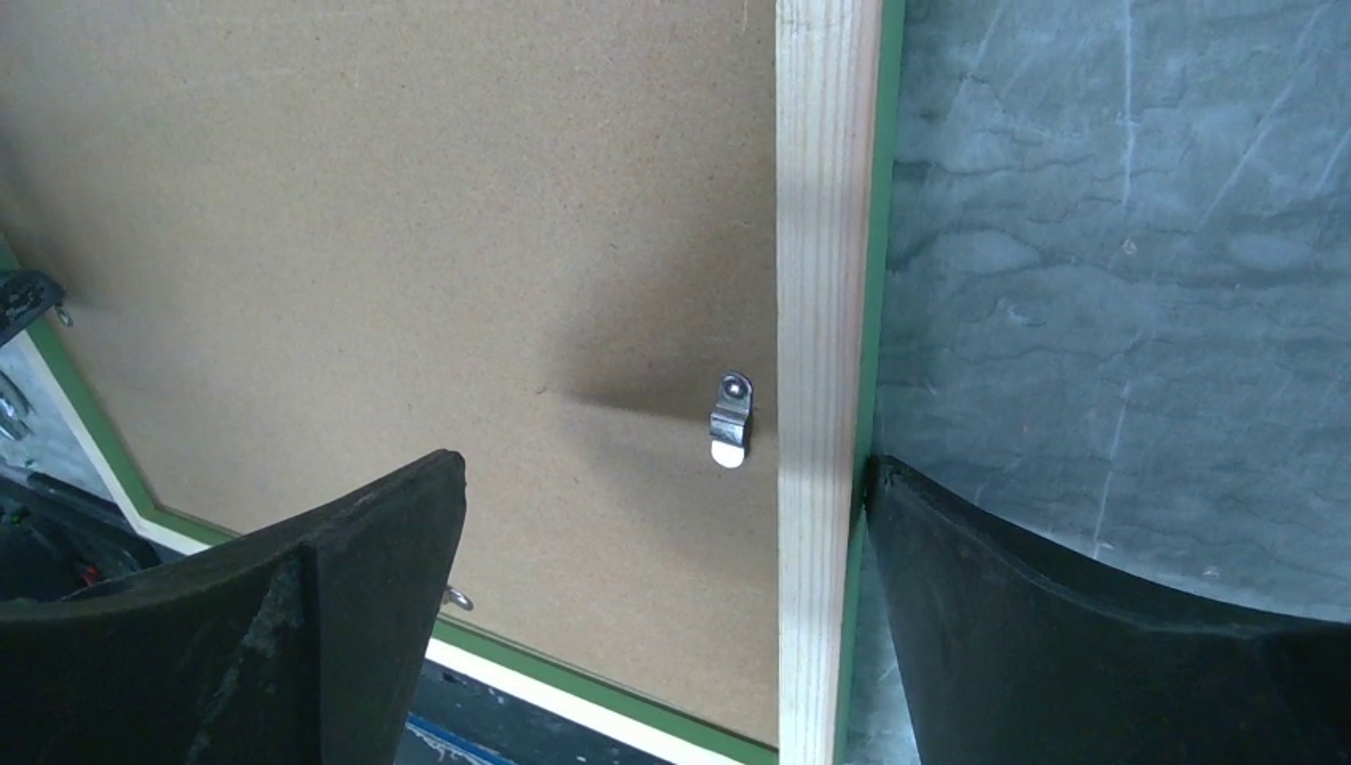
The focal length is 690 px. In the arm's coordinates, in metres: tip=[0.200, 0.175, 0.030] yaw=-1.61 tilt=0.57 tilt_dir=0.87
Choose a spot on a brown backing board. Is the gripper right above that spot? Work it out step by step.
Brown backing board: at (395, 215)
Going straight down, the gripper lands at: (693, 429)
Offset right in the image: about -0.080 m
Offset up in the image: about 0.041 m
Image right, in the arm's axes = (cos(yaw), sin(yaw)) = (cos(-1.61), sin(-1.61)) = (-0.039, -0.999)
Image up, in the arm's axes = (-sin(yaw), cos(yaw)) = (0.999, -0.039)
Move = offset right * image right + offset up * image up = -0.080 * (-0.039, -0.999) + 0.041 * (0.999, -0.039) = (0.044, 0.078) m
Target = tip + move = (0.200, 0.175) + (0.044, 0.078) = (0.244, 0.253) m
Distance to move = sqrt(0.044^2 + 0.078^2) = 0.090 m
Lined up (within 0.02 m)? 0.090 >= 0.02, so no
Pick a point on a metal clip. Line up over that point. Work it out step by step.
Metal clip: at (728, 421)
Going straight down, the gripper lands at: (693, 429)
Offset right in the image: about 0.009 m
Offset up in the image: about 0.004 m
Image right, in the arm's axes = (cos(yaw), sin(yaw)) = (cos(-1.61), sin(-1.61)) = (-0.039, -0.999)
Image up, in the arm's axes = (-sin(yaw), cos(yaw)) = (0.999, -0.039)
Move = offset right * image right + offset up * image up = 0.009 * (-0.039, -0.999) + 0.004 * (0.999, -0.039) = (0.004, -0.009) m
Target = tip + move = (0.200, 0.175) + (0.004, -0.009) = (0.204, 0.166) m
Distance to move = sqrt(0.004^2 + (-0.009)^2) = 0.010 m
Already lined up (within 0.02 m)? 0.010 < 0.02, so yes
